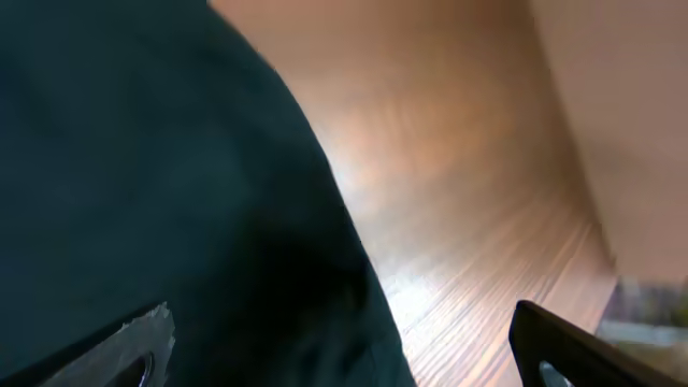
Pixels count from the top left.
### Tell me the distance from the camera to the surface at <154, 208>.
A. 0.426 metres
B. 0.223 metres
B

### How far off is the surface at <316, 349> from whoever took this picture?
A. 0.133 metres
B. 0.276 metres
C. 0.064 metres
B

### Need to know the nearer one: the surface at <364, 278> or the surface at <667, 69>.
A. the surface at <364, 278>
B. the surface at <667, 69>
A

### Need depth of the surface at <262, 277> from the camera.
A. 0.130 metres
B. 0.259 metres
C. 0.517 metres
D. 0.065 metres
B

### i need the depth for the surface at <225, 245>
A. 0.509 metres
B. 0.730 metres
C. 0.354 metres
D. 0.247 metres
D

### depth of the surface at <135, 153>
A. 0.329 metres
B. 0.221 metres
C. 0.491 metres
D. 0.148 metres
B

